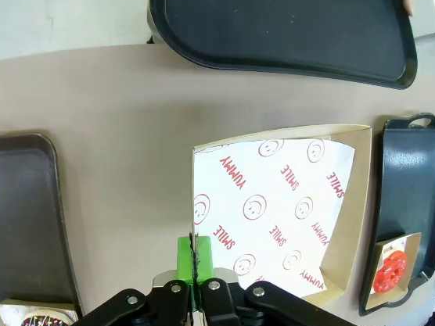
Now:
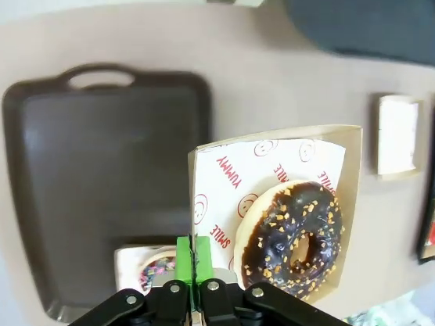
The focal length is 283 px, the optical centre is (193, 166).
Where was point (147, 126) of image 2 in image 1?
[9, 189]
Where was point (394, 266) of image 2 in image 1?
hidden
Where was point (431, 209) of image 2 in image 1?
[374, 255]
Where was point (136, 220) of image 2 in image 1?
[14, 277]
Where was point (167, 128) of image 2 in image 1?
[26, 191]
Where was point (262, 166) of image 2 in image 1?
moved
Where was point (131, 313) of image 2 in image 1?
on the gripper
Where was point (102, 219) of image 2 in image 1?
out of view
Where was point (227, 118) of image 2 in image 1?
[83, 178]
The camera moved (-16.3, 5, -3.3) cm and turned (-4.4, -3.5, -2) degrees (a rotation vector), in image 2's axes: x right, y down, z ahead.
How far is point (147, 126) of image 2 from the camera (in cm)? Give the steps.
Match in image 1: (9, 189)
Lens distortion: too large to triangulate
Estimated depth ≈ 36.9 cm
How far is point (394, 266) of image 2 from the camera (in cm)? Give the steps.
Match in image 1: hidden, so can't triangulate
Estimated depth ≈ 48.7 cm
